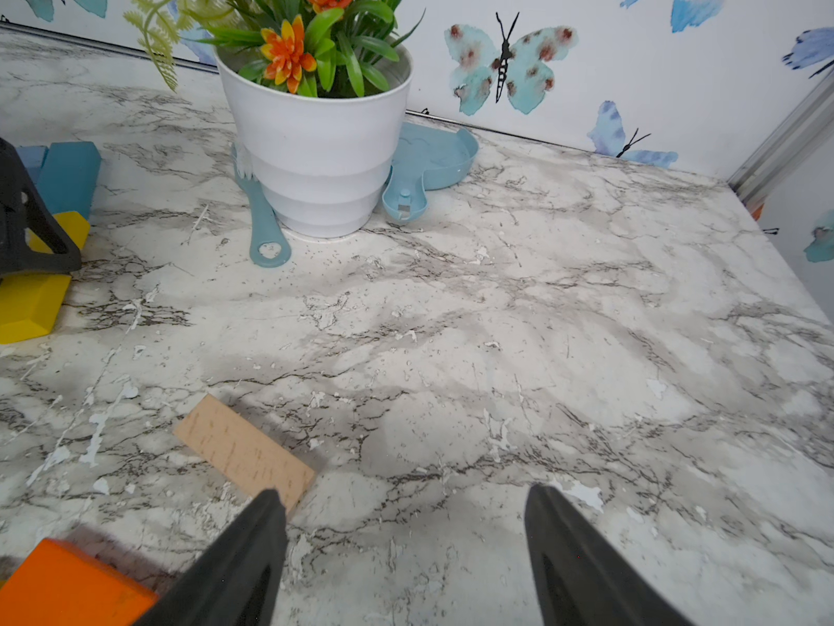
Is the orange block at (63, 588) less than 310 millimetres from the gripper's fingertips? yes
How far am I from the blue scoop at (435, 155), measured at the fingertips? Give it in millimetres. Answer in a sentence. Right now, the blue scoop at (435, 155) is 369 millimetres from the gripper tips.
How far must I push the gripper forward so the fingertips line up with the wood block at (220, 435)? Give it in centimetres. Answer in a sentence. Only counting the approach direction, the wood block at (220, 435) is forward of the fingertip plane by 7.5 centimetres.
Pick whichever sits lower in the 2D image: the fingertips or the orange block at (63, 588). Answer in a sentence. In the 2D image, the orange block at (63, 588) appears lower than the fingertips.
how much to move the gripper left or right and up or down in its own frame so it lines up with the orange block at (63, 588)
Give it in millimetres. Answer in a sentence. The sideways and vertical offset from the gripper's axis to the orange block at (63, 588) is 139 millimetres to the left and 72 millimetres down.
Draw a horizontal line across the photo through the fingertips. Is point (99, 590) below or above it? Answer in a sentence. Point (99, 590) appears below the fingertips in the photo.
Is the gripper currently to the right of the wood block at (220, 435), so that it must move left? yes
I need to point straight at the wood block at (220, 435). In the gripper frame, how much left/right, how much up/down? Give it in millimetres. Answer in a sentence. To line the gripper up with the wood block at (220, 435) in its own frame, it should move 95 millimetres to the left and 50 millimetres down.
